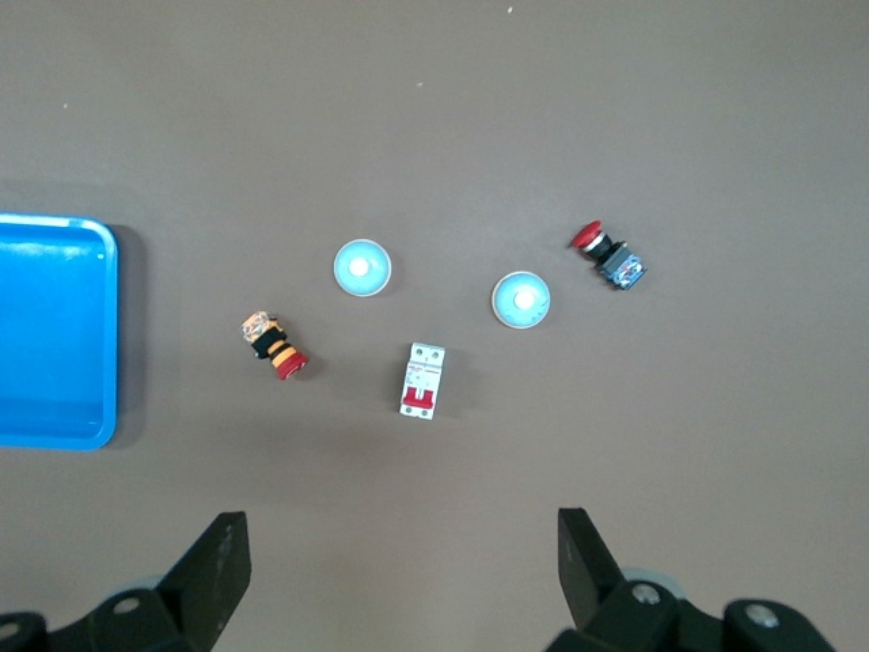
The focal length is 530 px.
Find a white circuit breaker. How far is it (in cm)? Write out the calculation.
Location: (427, 359)
Opposite edges: (416, 416), (428, 345)
Apparent size = √((428 - 416)² + (416 - 345)²) = 72 px
Real size ≈ 7.6 cm
Distance = focal length × real size / apparent size = 530 × 7.6 / 72 = 55.9 cm
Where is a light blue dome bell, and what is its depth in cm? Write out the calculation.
Location: (363, 265)
Opposite edges: (362, 239), (362, 296)
Apparent size = 296 - 239 = 57 px
Real size ≈ 6.2 cm
Distance = focal length × real size / apparent size = 530 × 6.2 / 57 = 57.6 cm
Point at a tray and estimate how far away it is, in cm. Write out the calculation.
Location: (59, 261)
Opposite edges: (59, 218), (59, 448)
Apparent size = 448 - 218 = 230 px
Real size ≈ 26.1 cm
Distance = focal length × real size / apparent size = 530 × 26.1 / 230 = 60.1 cm
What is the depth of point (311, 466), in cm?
62.1
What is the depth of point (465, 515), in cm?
62.2
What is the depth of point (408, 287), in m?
0.60
